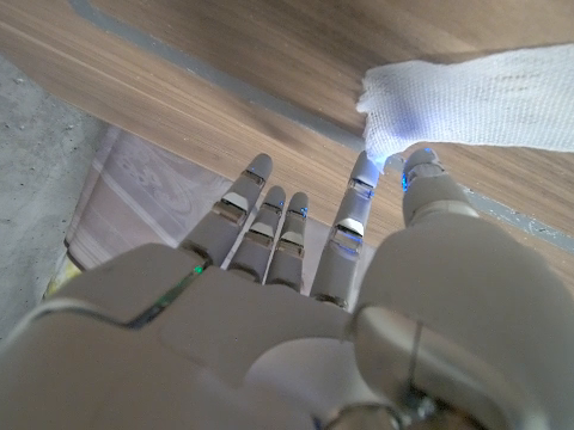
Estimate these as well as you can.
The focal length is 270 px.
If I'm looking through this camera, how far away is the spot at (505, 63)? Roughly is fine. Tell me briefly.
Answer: Depth: 9 cm.
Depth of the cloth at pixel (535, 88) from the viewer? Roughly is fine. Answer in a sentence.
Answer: It's roughly 10 cm from the lens.
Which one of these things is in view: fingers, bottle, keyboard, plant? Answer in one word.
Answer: Fingers
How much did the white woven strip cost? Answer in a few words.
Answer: Can't tell from the photo.
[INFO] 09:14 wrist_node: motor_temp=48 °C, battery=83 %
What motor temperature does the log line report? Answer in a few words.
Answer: 48 °C
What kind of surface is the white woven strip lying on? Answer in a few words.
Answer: A wood-grain surface
